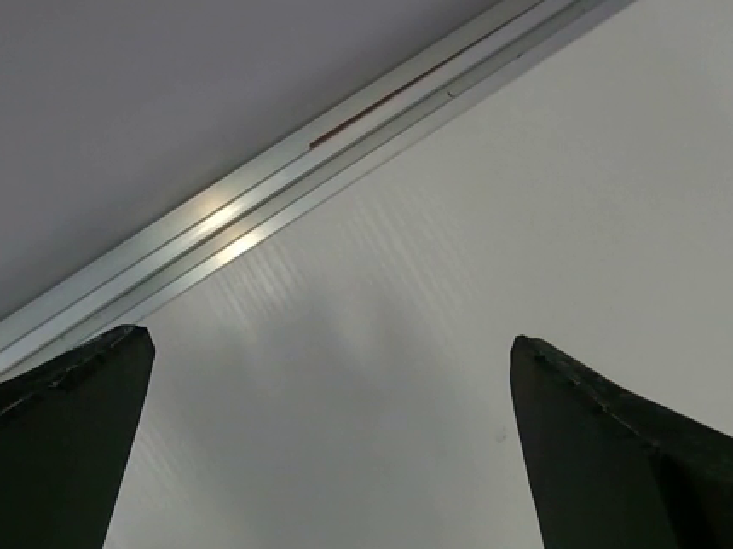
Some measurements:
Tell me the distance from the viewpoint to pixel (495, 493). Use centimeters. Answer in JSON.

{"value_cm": 35.0}

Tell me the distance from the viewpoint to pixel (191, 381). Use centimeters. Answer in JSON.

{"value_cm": 33.8}

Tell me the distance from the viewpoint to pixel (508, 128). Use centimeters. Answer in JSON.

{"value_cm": 36.6}

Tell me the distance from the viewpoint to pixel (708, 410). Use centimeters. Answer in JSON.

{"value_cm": 36.6}

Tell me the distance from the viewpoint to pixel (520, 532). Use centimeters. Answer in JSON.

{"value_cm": 35.0}

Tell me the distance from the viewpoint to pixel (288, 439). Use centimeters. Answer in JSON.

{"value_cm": 34.1}

